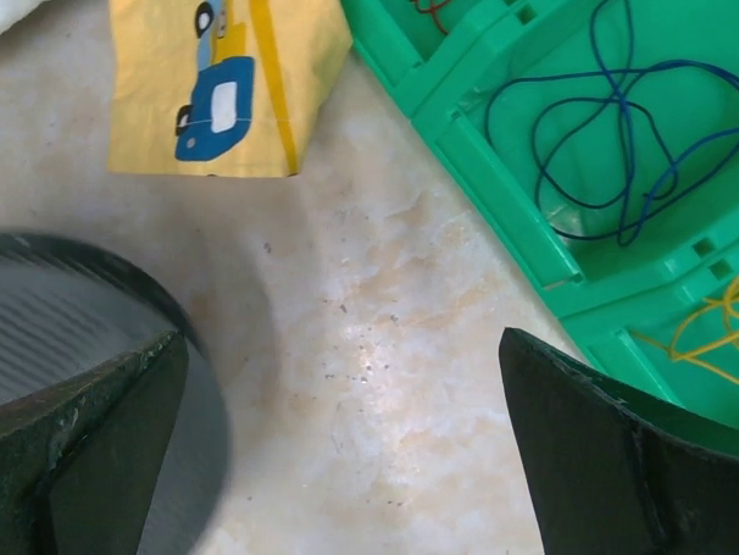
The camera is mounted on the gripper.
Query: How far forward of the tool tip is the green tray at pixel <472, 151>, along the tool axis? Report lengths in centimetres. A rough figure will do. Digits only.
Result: 12
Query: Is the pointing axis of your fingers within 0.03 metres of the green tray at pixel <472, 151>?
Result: nope
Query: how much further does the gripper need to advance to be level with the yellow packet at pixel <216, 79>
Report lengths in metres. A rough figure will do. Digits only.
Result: 0.15
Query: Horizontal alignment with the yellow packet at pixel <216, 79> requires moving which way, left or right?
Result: left
